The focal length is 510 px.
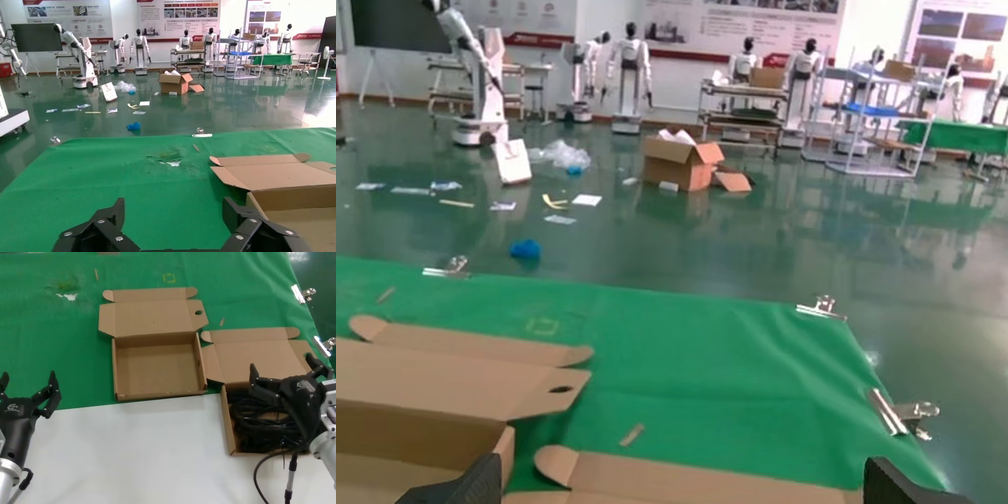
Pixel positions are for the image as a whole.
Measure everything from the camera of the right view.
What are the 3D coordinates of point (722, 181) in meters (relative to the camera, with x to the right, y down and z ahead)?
(0.452, -0.650, 4.662)

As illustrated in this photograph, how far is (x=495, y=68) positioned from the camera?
4.940 meters

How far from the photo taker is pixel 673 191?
14.396 feet

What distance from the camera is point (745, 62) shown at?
6.010m

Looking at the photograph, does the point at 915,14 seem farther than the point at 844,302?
Yes

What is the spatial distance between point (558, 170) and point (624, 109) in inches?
79.32

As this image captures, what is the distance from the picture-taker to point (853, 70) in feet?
17.916

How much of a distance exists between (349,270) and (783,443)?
2.255 ft

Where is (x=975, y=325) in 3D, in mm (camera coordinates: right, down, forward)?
(1451, 348, 2473)

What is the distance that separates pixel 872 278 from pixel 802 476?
2687 millimetres

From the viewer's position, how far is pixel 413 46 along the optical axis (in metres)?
6.255

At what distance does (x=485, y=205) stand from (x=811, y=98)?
4159 millimetres

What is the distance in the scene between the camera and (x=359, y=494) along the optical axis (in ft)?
1.283

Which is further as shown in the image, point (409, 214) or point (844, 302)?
point (409, 214)

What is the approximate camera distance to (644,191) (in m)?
4.316

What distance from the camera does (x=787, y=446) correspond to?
19.62 inches

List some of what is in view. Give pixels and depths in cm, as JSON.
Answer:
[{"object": "small wooden stick", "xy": [633, 434], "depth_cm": 49.1}]

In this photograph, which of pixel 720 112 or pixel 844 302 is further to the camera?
pixel 720 112
